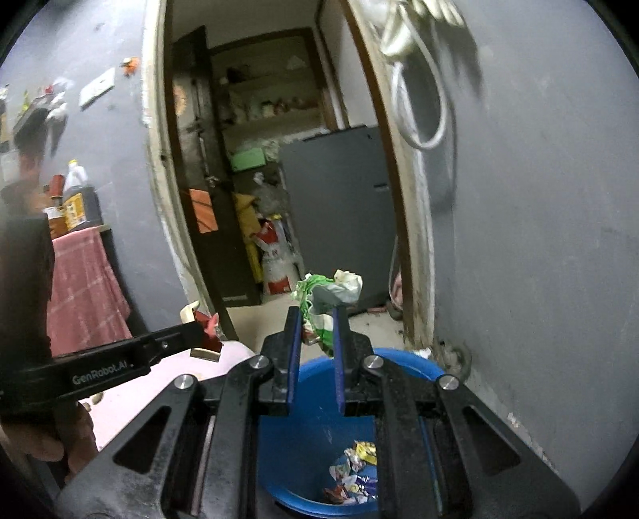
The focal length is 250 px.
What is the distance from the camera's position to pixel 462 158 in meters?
0.549

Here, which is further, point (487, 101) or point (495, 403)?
point (495, 403)

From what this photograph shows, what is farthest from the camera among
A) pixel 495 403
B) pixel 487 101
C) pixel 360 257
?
pixel 360 257

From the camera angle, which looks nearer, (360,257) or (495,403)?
(495,403)

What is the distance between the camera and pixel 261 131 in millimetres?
1727

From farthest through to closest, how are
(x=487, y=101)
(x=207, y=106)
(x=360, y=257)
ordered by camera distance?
(x=207, y=106), (x=360, y=257), (x=487, y=101)

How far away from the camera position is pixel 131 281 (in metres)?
0.625

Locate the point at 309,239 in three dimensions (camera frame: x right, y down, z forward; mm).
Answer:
(-24, -58, 1033)

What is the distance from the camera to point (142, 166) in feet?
1.808

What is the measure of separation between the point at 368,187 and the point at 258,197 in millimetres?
850

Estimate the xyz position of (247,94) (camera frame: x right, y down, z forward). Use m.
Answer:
(-0.554, -1.293, 1.642)

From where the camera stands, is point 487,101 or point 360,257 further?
point 360,257

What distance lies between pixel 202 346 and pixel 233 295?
146.9cm

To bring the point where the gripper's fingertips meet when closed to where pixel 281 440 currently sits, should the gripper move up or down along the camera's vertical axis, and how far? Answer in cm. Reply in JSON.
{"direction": "down", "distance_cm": 27.8}

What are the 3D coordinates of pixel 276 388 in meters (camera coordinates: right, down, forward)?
(-0.012, 0.042, 0.067)

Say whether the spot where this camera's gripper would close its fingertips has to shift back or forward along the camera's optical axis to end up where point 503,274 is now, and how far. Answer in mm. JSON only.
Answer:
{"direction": "forward", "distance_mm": 359}

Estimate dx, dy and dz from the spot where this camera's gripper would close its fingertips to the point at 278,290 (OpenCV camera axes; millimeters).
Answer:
(-246, 211, 1494)

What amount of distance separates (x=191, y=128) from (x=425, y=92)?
1324mm

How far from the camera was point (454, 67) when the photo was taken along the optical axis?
42.0 cm

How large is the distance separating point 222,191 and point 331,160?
0.742 meters

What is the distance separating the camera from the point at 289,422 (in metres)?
0.337

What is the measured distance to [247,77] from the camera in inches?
62.16

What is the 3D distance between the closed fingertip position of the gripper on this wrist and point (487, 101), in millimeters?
602

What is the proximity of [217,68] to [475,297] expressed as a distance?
7.614 feet

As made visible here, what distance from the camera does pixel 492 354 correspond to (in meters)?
0.549

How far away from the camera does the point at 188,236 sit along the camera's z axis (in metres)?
0.677

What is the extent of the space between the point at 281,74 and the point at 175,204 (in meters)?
1.636
